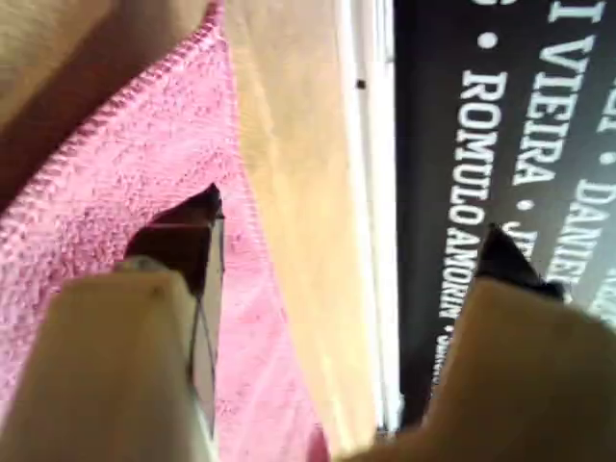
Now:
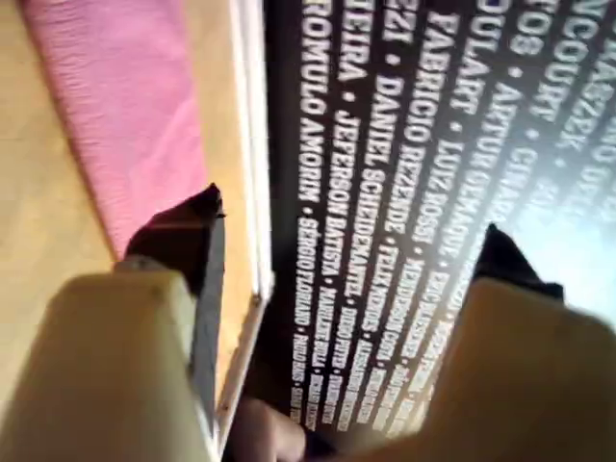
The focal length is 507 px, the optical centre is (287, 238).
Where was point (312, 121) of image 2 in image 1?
[462, 233]
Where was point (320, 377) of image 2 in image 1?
out of view
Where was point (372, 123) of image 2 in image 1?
[557, 238]
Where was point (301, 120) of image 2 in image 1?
[446, 231]
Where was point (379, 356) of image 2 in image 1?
out of view
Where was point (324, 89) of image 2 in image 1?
[484, 195]
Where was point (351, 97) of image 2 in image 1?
[527, 205]
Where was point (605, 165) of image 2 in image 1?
out of view
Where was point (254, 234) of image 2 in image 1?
[378, 369]
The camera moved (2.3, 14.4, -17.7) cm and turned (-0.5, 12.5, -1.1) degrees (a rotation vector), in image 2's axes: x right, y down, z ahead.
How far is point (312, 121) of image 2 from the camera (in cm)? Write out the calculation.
Same point in image 1: (462, 233)
Lens distortion: small
With the camera's turn undone = (462, 233) rotated by (0.5, -12.5, 1.1) degrees = (345, 231)
Shift in y = 231 - 121 = 110 px
Pixels from centre = 231 - 238 = -7 px
Depth = (focal length * move down - pixels from centre * move ahead) / shift = (507 * 14.4 - (-7) * (-17.7)) / 110 = (7300.8 - 123.9) / 110 = 7176.9 / 110 = 65.2 cm
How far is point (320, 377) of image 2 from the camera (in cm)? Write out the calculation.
Same point in image 1: out of view, so can't triangulate
Depth by eye: about 121.1 cm
